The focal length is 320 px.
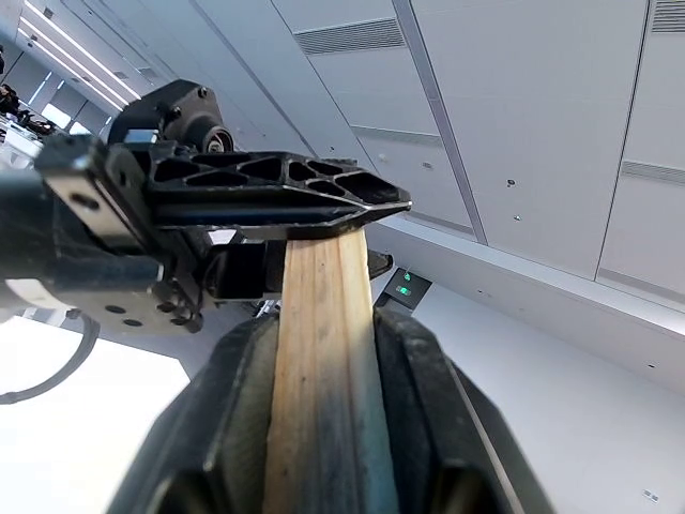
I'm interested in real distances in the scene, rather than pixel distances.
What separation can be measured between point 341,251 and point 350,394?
44 millimetres

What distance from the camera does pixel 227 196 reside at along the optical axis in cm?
10.8

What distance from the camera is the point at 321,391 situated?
0.080 m

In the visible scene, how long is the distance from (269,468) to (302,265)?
0.058 m

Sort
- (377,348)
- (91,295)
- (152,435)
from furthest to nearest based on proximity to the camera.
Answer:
1. (91,295)
2. (377,348)
3. (152,435)

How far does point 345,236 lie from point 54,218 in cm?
11.7

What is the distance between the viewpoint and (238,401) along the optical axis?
62 mm

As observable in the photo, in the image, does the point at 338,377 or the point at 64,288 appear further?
the point at 64,288

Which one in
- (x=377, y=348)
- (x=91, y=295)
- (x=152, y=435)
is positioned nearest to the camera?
(x=152, y=435)

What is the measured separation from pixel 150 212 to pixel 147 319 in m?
0.048

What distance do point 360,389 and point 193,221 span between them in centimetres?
8.1

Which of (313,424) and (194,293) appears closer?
(313,424)

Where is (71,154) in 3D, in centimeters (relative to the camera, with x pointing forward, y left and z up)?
(9.7, 8.1, 3.8)

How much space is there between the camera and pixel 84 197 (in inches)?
4.11

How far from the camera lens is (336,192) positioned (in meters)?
0.112

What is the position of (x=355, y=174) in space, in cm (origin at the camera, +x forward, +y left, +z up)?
(11.6, -0.6, 3.8)

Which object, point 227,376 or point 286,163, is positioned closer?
point 227,376

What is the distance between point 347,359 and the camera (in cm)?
8.4

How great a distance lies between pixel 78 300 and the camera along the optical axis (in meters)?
0.136

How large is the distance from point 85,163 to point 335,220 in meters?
0.076

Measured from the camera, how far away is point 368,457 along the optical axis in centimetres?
6.9

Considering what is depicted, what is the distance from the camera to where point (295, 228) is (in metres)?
0.106

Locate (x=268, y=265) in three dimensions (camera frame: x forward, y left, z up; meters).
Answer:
(0.168, 0.037, 0.008)
